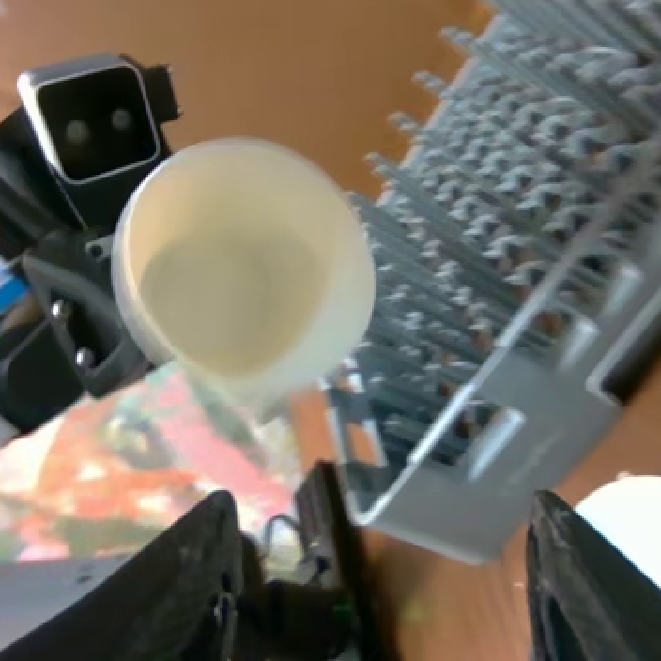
To point right at the white cup at [241, 273], I need to shift 4.2 cm left and 0.7 cm up.
The gripper's remaining advance to be level with the white cup at [241, 273] is 10.4 cm.
